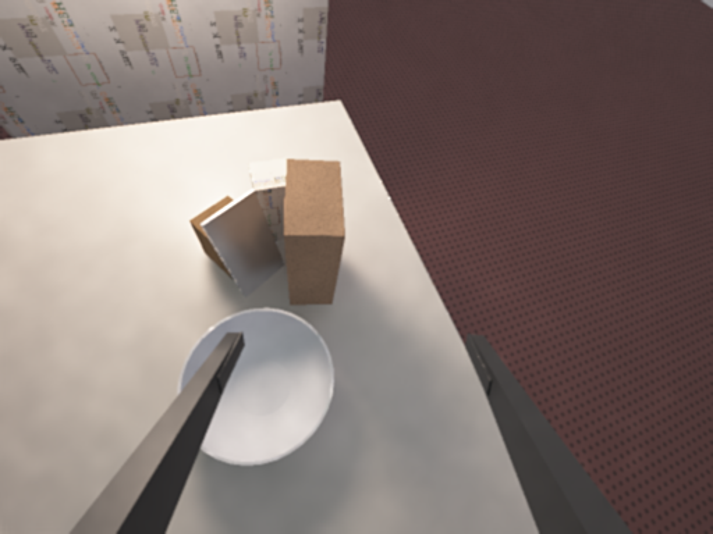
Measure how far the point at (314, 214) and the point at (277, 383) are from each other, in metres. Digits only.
0.22

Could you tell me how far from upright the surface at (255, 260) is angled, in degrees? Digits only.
18

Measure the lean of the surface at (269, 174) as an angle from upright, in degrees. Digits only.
90

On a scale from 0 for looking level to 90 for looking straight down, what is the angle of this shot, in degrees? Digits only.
60

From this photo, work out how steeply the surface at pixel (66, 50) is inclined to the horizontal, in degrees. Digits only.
90

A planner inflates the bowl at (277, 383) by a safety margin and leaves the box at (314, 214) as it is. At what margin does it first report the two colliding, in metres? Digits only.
0.03

